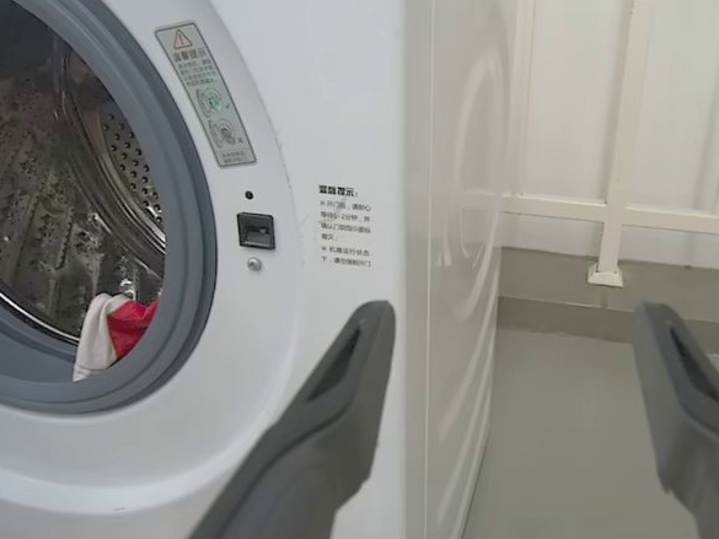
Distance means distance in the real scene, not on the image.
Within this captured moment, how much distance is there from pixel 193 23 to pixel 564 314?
985 millimetres

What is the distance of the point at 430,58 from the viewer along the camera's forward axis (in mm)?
326

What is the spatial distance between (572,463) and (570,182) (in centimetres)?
66.6

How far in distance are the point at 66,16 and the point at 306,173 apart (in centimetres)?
16.4

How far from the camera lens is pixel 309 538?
0.250 ft

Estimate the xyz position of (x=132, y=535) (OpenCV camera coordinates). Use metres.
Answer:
(-0.174, 0.208, 0.513)

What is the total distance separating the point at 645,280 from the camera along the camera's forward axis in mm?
1241

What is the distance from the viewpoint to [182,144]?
15.18 inches

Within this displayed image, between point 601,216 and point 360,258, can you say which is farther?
point 601,216

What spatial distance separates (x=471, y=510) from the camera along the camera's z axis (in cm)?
77.1

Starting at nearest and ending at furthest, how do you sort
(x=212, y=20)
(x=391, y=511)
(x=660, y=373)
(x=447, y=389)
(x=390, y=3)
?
1. (x=660, y=373)
2. (x=390, y=3)
3. (x=212, y=20)
4. (x=391, y=511)
5. (x=447, y=389)

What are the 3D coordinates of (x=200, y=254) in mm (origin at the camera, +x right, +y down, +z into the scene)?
(-97, -9, 409)

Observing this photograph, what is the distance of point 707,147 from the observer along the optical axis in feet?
3.797

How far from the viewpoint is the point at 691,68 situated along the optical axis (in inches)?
44.31

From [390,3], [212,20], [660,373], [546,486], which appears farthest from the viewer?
[546,486]

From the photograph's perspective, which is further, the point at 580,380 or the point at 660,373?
the point at 580,380

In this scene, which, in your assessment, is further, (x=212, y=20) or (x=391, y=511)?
(x=391, y=511)

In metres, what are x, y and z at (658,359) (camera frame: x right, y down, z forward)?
(0.046, 0.014, 0.087)

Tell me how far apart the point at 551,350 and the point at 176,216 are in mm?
893

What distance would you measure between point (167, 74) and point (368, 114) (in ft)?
0.419

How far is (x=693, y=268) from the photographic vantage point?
4.205 ft

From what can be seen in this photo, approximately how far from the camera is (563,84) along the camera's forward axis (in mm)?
1215

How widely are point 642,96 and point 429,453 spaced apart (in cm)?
103.6
